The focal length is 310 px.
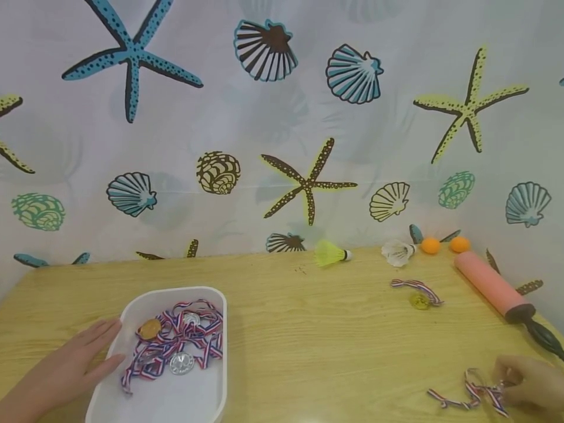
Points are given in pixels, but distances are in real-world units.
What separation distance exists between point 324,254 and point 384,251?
14.6 cm

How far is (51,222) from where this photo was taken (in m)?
0.62

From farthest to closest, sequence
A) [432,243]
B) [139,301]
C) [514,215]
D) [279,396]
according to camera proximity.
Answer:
[432,243], [514,215], [139,301], [279,396]

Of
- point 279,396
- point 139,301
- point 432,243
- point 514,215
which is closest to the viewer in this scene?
point 279,396

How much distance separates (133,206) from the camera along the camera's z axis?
2.023ft

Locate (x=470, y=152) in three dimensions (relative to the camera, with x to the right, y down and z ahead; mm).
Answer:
(384, -132, 633)

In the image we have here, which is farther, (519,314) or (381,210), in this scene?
(381,210)

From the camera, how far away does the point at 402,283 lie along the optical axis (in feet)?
2.09

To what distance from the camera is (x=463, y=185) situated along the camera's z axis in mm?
677

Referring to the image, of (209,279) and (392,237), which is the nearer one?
(209,279)

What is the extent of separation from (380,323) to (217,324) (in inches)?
11.32

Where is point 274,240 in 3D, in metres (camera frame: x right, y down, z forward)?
(-0.017, 0.073, 0.702)

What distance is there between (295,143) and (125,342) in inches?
18.00

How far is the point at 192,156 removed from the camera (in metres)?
0.57

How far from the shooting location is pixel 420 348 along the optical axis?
1.678 feet

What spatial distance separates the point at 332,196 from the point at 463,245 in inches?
13.84

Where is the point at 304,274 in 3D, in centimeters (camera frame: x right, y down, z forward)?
(4.8, 14.8, 66.3)

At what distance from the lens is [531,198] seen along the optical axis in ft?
1.87

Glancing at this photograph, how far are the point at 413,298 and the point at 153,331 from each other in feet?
1.57

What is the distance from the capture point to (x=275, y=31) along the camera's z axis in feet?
1.52

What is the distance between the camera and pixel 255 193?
0.64 m

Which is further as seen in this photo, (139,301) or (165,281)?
(165,281)

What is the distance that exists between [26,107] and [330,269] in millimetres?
629
